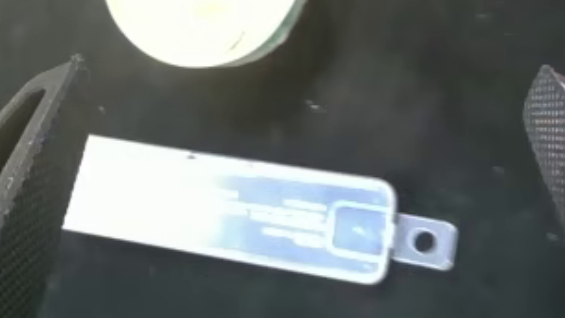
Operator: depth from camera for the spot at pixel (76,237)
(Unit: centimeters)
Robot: 23.6 cm
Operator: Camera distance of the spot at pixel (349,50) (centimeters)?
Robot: 21.6 cm
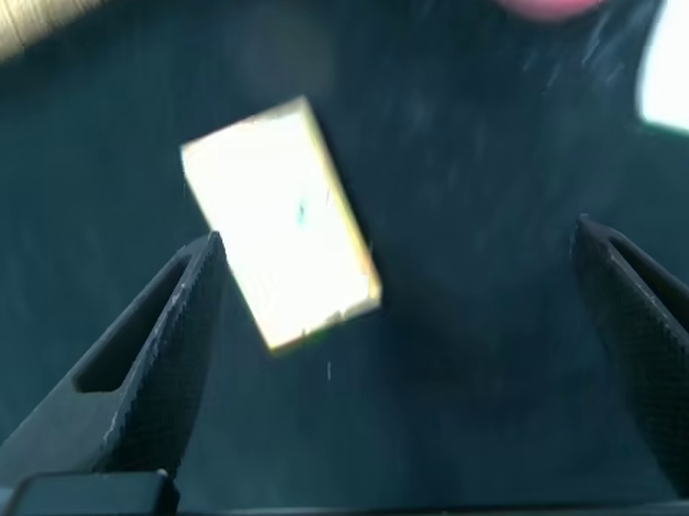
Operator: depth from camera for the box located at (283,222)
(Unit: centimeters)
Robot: 23.1 cm
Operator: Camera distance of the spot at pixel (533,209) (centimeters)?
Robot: 23.3 cm
